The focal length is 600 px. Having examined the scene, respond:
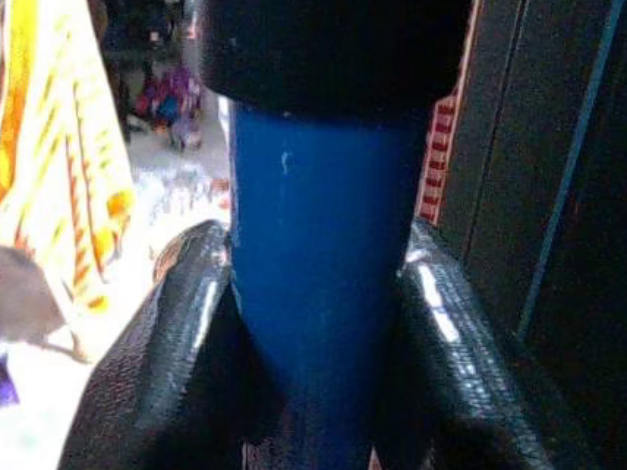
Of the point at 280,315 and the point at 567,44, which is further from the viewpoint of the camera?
the point at 567,44

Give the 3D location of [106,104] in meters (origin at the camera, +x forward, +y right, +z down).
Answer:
(1.381, -0.498, -0.313)

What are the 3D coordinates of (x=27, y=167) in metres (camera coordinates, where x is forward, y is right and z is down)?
(1.225, -0.616, -0.145)

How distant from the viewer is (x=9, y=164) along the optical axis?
47.42 inches

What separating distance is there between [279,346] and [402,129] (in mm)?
28

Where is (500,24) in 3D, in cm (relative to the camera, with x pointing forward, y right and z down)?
(54.7, 16.8, -19.1)

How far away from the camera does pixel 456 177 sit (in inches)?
24.25

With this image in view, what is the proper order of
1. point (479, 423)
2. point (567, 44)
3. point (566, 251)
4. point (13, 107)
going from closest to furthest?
1. point (479, 423)
2. point (567, 44)
3. point (566, 251)
4. point (13, 107)

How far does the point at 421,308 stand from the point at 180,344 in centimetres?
2.7

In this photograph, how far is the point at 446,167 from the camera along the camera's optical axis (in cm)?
61.2

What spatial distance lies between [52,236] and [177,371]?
1.342 meters

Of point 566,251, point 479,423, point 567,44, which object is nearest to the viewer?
point 479,423

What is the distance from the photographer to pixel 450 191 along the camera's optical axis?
62.3 cm

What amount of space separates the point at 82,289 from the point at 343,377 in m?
1.454

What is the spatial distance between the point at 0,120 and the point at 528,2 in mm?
1074

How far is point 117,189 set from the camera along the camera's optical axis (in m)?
1.435

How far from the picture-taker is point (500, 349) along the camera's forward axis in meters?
0.065

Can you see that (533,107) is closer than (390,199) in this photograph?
No

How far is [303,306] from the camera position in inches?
2.51

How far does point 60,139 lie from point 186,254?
133.4 cm

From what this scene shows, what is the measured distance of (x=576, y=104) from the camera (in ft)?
1.918

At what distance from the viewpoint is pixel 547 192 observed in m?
0.627

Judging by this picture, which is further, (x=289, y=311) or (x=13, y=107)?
(x=13, y=107)
